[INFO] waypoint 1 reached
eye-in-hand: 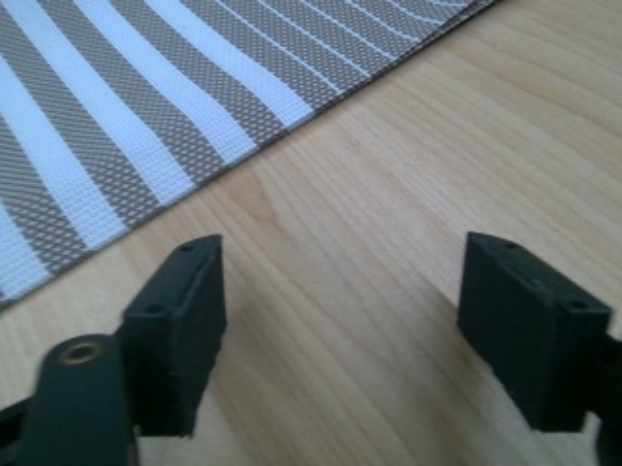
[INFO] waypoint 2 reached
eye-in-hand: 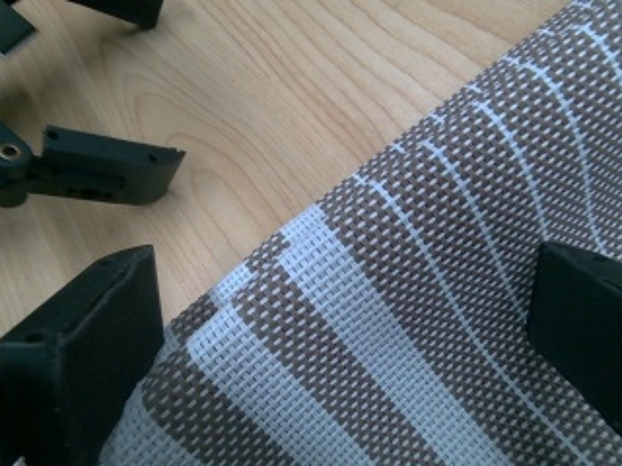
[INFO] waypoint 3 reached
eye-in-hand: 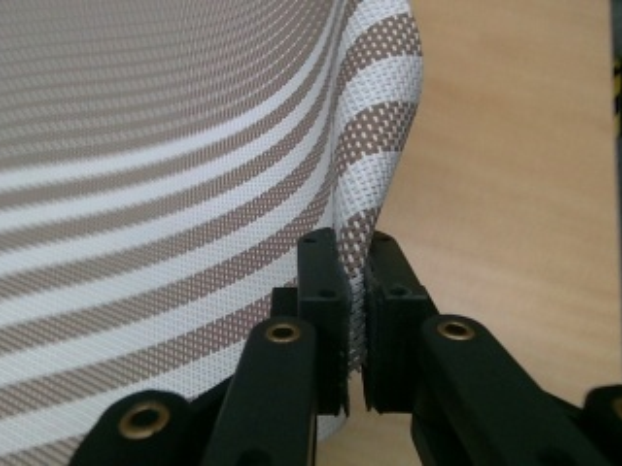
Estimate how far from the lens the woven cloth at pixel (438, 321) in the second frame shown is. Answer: roughly 0.088 m
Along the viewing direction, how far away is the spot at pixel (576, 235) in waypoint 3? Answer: roughly 0.206 m
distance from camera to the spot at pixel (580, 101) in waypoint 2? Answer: roughly 0.096 m
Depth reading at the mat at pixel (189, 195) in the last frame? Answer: roughly 0.199 m
